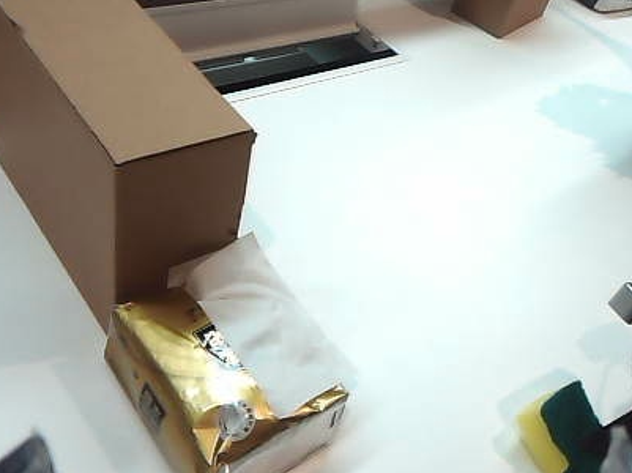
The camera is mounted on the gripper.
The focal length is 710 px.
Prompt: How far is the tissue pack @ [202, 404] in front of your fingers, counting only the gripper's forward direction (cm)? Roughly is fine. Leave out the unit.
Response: 24

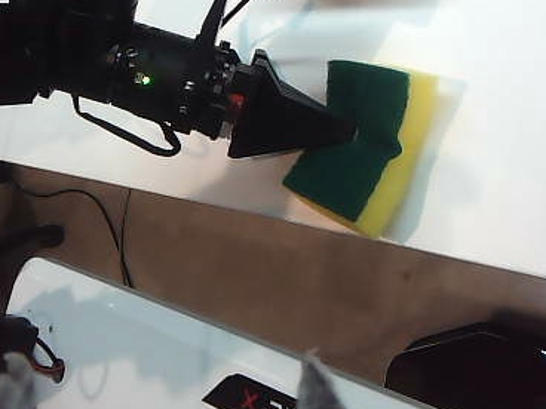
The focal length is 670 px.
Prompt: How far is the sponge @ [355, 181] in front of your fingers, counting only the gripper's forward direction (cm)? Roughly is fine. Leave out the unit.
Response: 26

